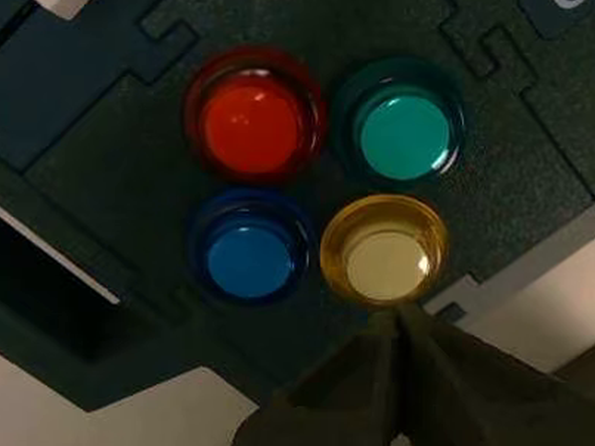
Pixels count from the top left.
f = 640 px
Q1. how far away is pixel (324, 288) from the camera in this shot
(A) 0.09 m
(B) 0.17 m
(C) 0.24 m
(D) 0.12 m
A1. B

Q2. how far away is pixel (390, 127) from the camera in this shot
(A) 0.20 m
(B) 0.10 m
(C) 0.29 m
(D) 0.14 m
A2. D

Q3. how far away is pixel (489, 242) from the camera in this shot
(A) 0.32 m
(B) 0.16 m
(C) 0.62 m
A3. B

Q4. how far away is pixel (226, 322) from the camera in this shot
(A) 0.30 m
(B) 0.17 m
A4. B

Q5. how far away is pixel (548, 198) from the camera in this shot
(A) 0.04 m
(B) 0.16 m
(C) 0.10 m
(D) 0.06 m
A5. B

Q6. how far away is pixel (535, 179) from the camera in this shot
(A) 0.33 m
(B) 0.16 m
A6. B

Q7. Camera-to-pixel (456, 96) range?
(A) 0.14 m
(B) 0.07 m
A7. A

